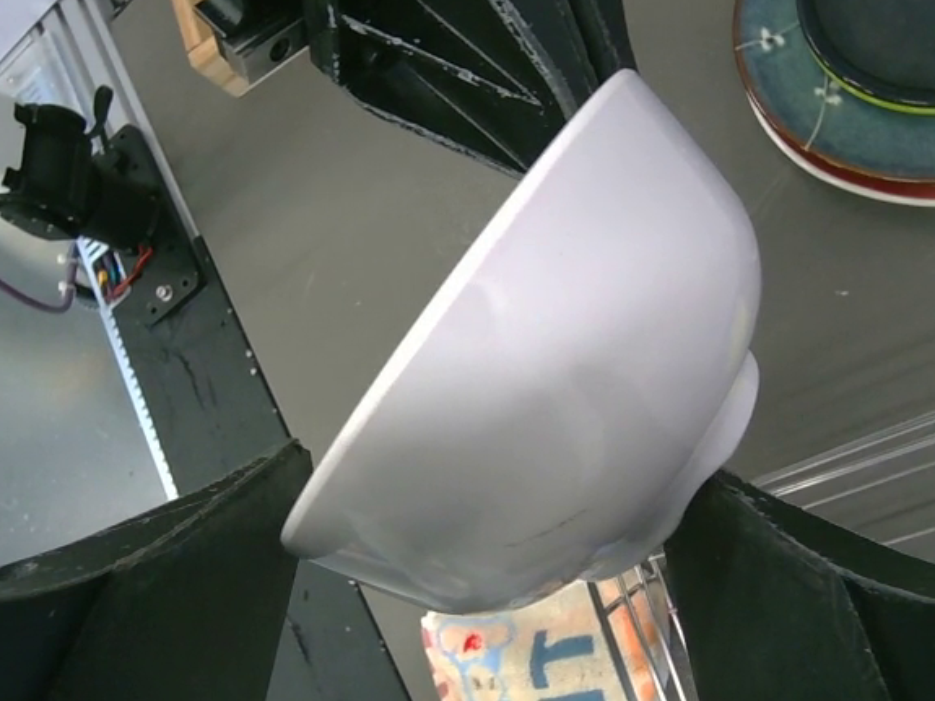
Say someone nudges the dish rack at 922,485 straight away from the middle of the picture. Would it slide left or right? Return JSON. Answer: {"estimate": "right"}
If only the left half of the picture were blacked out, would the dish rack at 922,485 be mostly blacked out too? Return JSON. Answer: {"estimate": "no"}
